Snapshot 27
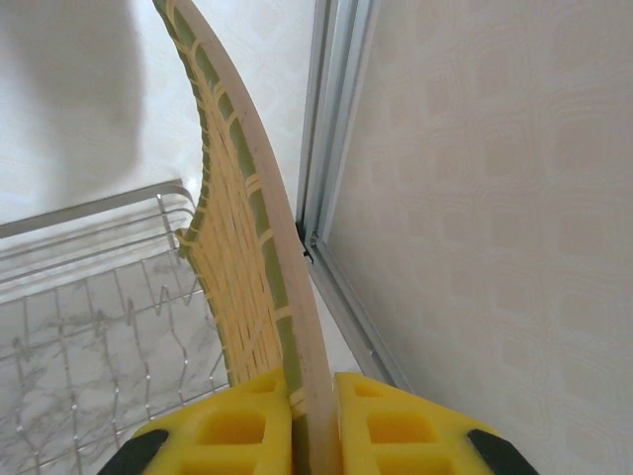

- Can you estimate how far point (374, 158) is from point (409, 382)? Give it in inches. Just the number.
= 10.4
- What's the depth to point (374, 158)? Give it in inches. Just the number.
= 15.4
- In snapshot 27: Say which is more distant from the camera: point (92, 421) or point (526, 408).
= point (92, 421)
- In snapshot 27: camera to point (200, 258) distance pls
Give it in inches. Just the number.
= 10.8
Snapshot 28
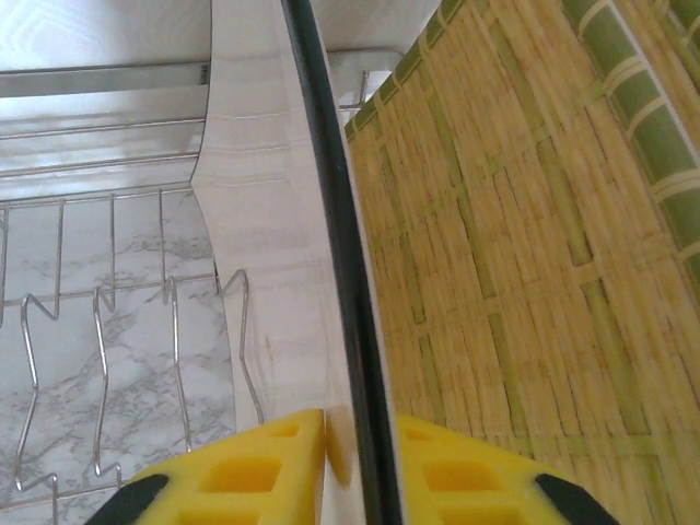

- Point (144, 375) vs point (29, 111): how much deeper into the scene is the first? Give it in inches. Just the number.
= 2.2
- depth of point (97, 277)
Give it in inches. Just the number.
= 11.1
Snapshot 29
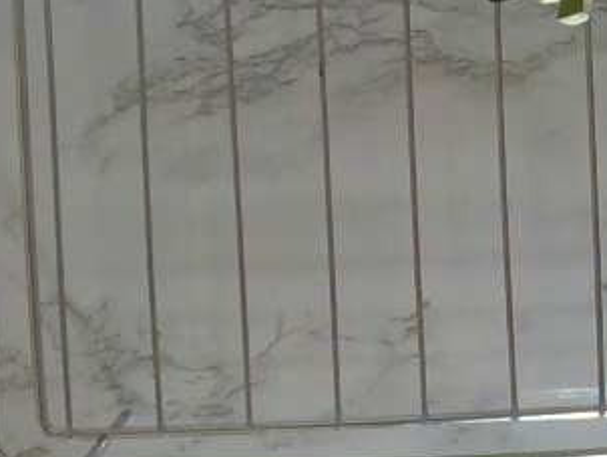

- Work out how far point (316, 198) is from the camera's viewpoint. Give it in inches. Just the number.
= 11.5
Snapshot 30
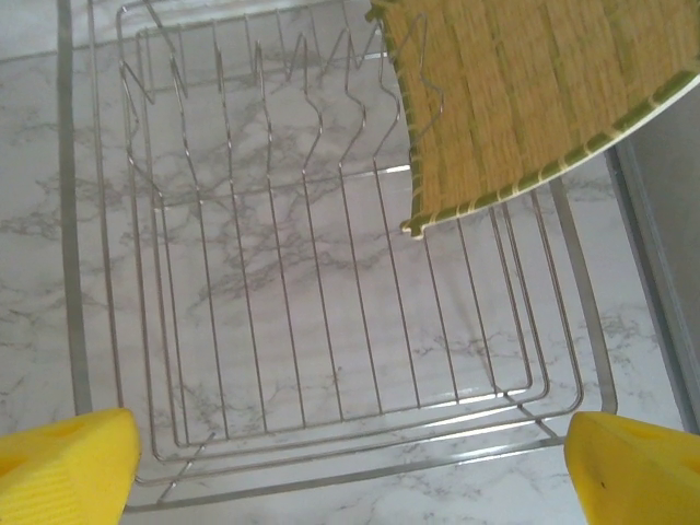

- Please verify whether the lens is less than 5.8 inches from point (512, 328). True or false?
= False.
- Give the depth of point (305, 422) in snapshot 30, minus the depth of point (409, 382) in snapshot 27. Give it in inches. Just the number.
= -4.1
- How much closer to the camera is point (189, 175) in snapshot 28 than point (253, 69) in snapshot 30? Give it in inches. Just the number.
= 4.5
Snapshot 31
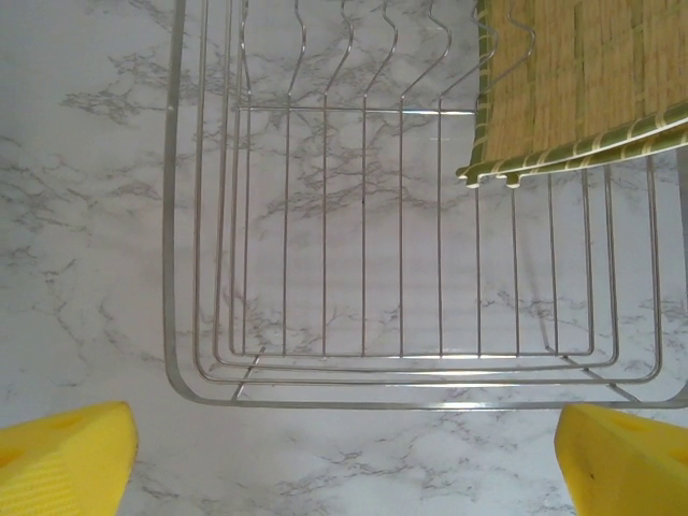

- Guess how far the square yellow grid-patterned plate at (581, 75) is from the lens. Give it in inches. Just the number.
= 10.4
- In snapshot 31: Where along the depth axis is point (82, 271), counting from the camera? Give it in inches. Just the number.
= 13.7
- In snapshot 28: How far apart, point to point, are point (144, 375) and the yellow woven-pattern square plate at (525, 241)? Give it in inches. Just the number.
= 9.5
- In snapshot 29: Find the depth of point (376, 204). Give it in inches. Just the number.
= 11.4
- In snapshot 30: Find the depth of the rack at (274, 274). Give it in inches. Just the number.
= 14.8
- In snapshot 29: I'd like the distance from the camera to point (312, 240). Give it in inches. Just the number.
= 11.5
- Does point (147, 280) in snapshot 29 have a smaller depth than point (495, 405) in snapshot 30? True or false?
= True.
